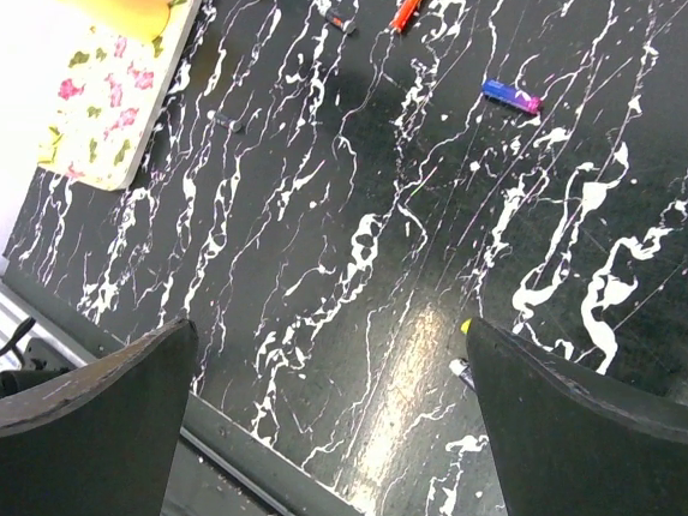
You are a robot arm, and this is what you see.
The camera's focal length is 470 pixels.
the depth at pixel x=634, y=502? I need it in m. That's 0.067 m.
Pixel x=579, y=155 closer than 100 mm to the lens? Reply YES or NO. NO
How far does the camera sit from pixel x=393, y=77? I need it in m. Roughly 0.388 m from the viewpoint.
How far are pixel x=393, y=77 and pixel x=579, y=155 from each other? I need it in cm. My estimate is 16.2 cm.
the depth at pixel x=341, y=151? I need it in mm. Roughly 397 mm from the viewpoint.
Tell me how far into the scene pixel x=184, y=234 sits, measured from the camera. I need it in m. About 0.470 m from the camera.
